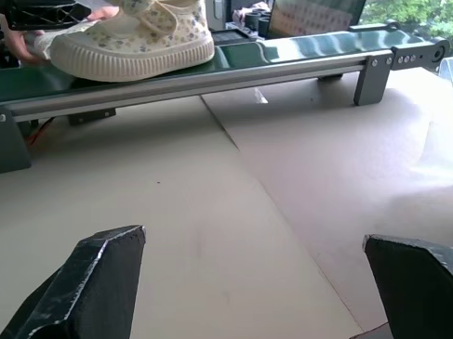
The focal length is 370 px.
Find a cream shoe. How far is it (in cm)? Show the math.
Position in the image: (155, 37)
Endpoints: (50, 55), (207, 24)
Apparent size = √((207 - 50)² + (55 - 24)²) = 160 px
Actual size ≈ 17.2 cm
Distance = focal length × actual size / apparent size = 370 × 17.2 / 160 = 39.8 cm
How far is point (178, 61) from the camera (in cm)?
39.4
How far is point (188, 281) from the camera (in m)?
0.262
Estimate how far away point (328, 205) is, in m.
0.337
